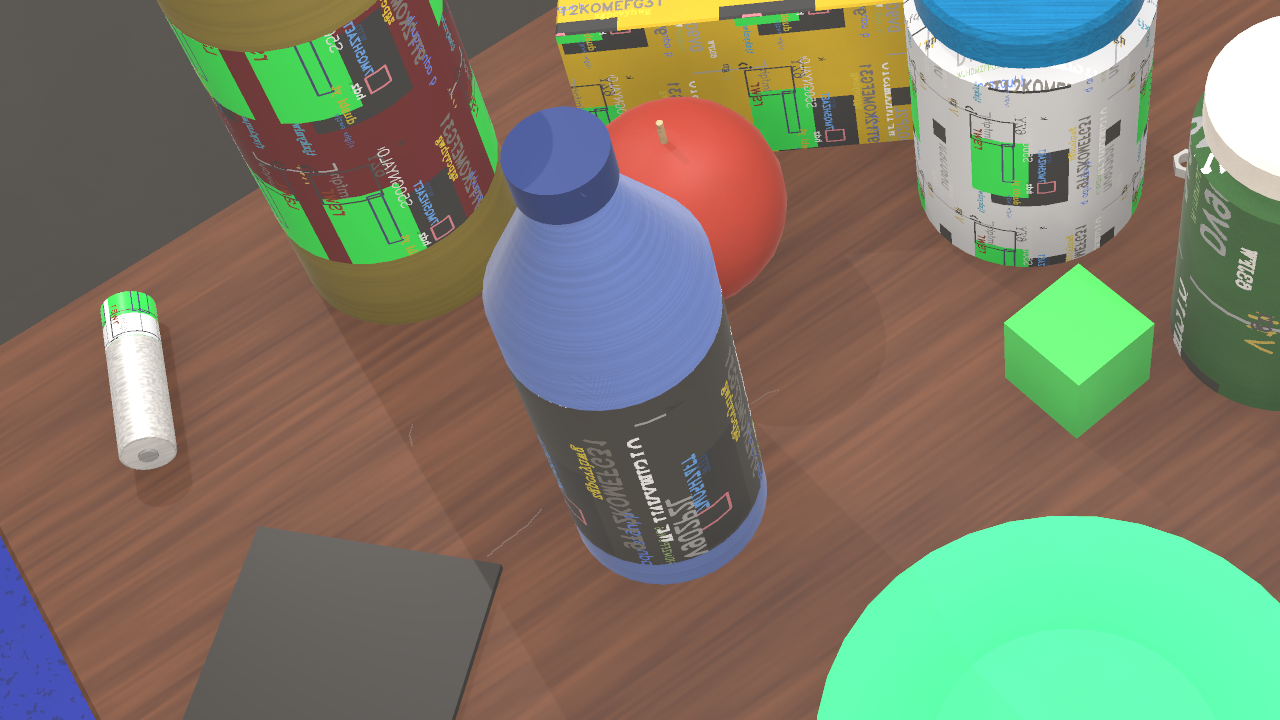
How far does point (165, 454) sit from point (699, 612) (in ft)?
0.695

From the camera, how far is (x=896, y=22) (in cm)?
67.1

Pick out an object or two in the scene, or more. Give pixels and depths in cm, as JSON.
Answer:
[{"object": "battery", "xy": [138, 381], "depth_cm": 70.2}]

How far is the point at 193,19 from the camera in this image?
23.17 inches

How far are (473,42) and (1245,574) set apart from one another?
747mm

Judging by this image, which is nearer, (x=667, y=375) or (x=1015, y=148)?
(x=667, y=375)

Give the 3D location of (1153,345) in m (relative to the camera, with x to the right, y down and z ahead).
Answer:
(0.179, -0.005, 0.659)

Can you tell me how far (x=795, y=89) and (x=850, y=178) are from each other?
0.141 ft

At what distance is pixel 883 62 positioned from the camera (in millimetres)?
689

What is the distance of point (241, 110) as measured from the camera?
62.5 cm

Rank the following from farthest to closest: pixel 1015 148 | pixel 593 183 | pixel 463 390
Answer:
pixel 463 390 → pixel 1015 148 → pixel 593 183

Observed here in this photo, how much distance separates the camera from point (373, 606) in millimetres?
653

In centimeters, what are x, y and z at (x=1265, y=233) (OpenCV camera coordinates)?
(18.4, -3.7, 55.6)

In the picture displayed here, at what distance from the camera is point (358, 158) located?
639 mm

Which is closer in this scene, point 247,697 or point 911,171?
point 247,697

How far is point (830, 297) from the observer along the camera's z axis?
2.275 ft

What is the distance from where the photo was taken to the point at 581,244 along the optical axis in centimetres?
51.2

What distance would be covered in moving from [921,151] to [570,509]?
17.8cm
